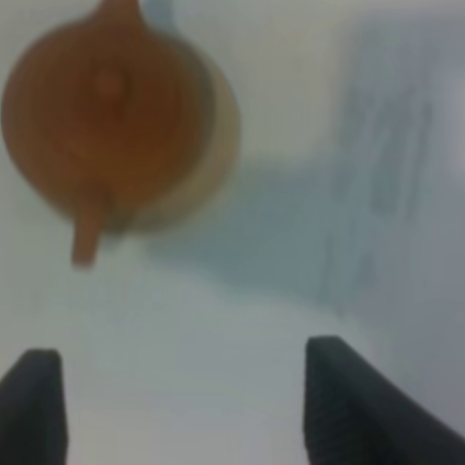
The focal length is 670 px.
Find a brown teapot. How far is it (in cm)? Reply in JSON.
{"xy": [103, 124], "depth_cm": 27.3}
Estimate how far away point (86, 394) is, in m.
0.320
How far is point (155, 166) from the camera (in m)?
0.286
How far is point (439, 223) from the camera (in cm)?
33.3
